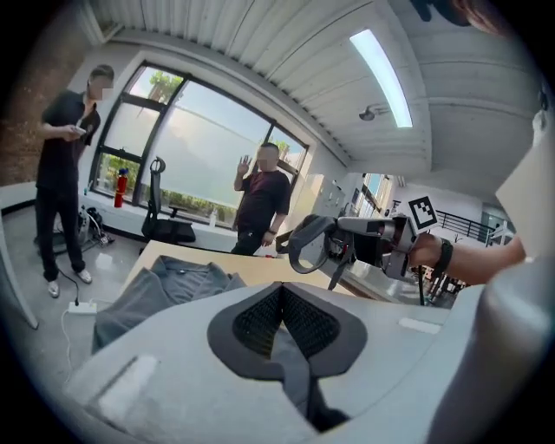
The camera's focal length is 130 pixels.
Give me the range from the camera to the point at x=224, y=196. Use metres. -> 2.11
Estimate the extra distance from the camera to the point at x=306, y=114 compared with the point at x=391, y=257. Use metres. -> 1.77
How far from the camera would you say the point at x=179, y=255 is, in metres? -> 0.45
What's the distance from my viewpoint to the point at x=359, y=141, in metres? -> 2.15
Tell me the distance from the camera to the point at x=385, y=296. Use metres. -> 1.83
Give the depth of the point at x=216, y=231 relative to the camera. Use metres. -> 1.93
If I drew a straight line from the point at x=385, y=296 to the point at x=391, y=257, how long would it be, in metres? -> 2.79
